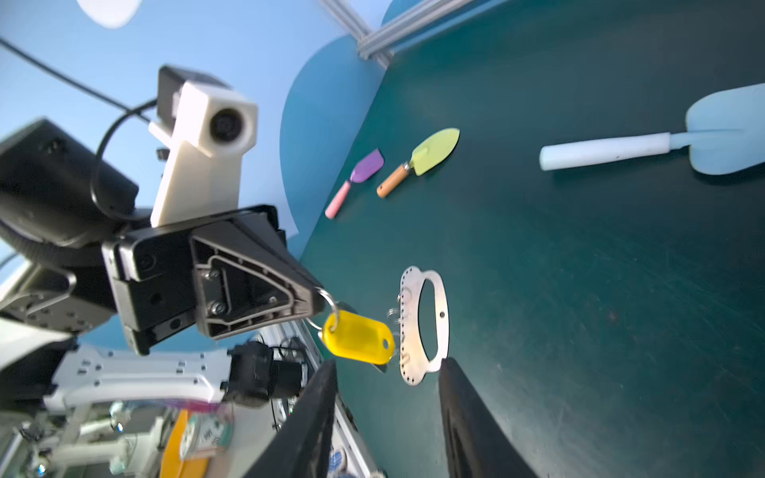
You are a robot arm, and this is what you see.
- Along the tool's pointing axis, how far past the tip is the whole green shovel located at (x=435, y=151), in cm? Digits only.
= 41.2
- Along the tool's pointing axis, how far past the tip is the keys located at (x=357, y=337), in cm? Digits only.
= 3.8
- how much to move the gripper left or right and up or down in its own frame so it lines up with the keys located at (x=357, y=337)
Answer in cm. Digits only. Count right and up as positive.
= -1.3, -2.8
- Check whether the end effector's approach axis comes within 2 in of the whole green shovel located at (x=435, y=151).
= No.
